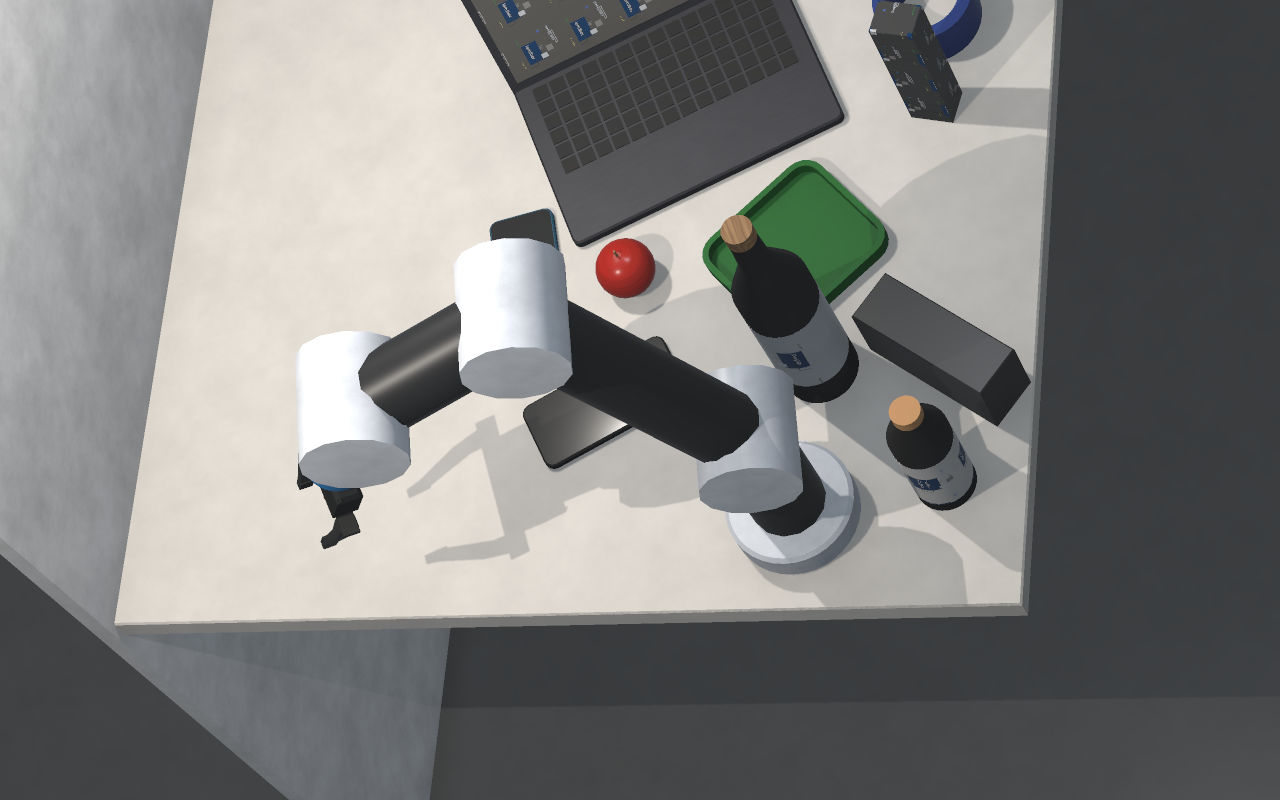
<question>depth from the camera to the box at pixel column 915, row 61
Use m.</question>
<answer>3.7 metres</answer>
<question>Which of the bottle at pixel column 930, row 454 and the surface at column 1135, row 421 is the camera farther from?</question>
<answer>The surface at column 1135, row 421</answer>
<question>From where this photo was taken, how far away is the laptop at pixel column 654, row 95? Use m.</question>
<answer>3.9 metres</answer>
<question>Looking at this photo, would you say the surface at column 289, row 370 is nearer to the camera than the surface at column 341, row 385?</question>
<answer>No</answer>
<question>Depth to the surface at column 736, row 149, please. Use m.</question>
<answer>3.9 metres</answer>
